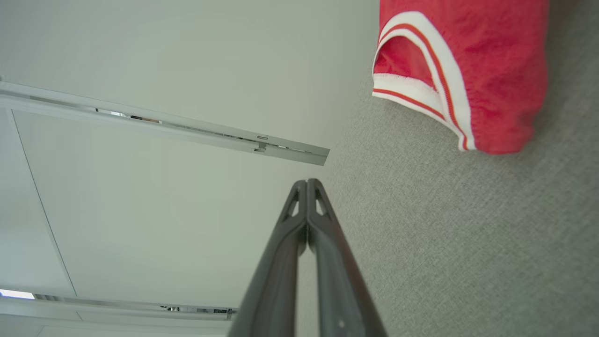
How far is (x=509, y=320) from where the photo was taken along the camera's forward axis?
0.399 ft

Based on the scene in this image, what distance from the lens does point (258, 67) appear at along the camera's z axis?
26.61 inches

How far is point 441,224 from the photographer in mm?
174

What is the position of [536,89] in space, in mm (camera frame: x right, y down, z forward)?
(111, -36, 103)

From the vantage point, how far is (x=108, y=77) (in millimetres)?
647

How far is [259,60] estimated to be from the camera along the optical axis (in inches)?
26.25

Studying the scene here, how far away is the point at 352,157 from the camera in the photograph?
1.149ft

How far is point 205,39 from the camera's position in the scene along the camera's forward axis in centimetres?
62.5

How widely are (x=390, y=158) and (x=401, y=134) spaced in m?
0.029

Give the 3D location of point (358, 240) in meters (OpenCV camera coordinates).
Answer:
(0.073, 0.090, 0.282)

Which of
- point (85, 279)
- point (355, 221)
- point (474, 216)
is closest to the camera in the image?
point (474, 216)

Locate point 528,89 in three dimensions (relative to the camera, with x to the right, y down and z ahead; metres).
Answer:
(0.108, -0.036, 0.104)

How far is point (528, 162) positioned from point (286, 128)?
691 mm

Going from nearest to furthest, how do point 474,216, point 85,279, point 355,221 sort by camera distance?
point 474,216 < point 355,221 < point 85,279

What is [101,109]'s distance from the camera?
2.236ft

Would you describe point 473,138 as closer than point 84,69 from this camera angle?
Yes

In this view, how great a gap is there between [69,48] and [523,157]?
947mm

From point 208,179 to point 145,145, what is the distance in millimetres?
228

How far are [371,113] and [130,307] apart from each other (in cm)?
150.6

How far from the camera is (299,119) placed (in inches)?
30.37

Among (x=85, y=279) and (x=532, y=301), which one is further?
(x=85, y=279)

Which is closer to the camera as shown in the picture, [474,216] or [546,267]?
[546,267]

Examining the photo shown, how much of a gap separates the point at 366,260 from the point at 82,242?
1.189 metres
